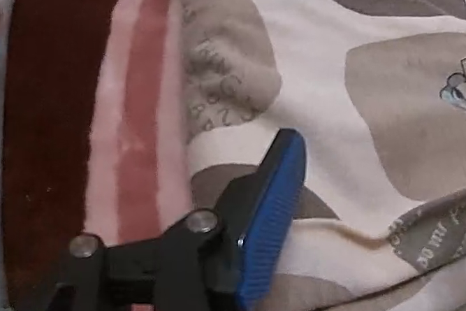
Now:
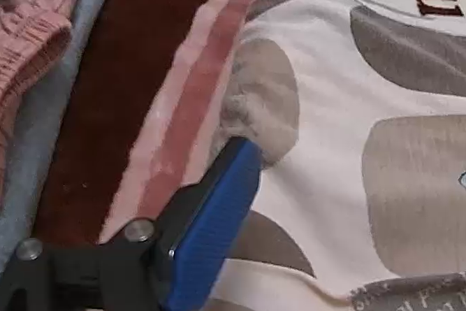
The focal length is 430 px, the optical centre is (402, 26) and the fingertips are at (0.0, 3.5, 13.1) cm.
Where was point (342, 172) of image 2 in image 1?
[335, 105]
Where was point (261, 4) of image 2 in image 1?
out of view
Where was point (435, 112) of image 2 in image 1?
[400, 35]
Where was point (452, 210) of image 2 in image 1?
[447, 125]
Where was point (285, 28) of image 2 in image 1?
out of view
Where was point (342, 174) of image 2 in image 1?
[336, 108]
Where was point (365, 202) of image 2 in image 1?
[368, 132]
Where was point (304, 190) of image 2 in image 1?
[307, 131]
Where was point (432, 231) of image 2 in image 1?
[436, 149]
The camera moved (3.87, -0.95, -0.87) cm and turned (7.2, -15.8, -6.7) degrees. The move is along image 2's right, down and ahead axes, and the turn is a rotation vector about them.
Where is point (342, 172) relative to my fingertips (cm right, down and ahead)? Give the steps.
Match in image 1: (335, 105)
Lens distortion: small
Corrected for the turn = (335, 105) rotated by (-7.2, 15.8, 6.7) degrees = (442, 160)
Parallax in x = 442 − 342 = 100 px
Pixels from centre = 442 − 402 = 40 px
Depth = (focal length × move right − pixels from centre × move ahead) / parallax = (430 × 3.87 − 40 × (-0.87)) / 100 = (1664.1 − (-34.8)) / 100 = 1698.9 / 100 = 17.0 cm
Right of the camera ≈ -2.5 cm
Down from the camera ≈ 6.0 cm
Offset = (right, down, depth) − fingertips = (-2.5, 6.0, 17.0) − (0.0, 3.5, 13.1) = (-2.5, 2.5, 3.9) cm
Would closing now pinch that exact spot? no
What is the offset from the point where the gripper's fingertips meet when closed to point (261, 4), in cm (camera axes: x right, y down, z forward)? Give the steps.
Match in image 1: out of view, so can't triangulate
Depth ≈ 22.6 cm
Right of the camera ≈ -7.7 cm
Down from the camera ≈ -1.2 cm
Offset = (right, down, depth) − fingertips = (-7.7, -1.2, 22.6) − (0.0, 3.5, 13.1) = (-7.7, -4.7, 9.5) cm
Would closing now pinch that exact spot? no
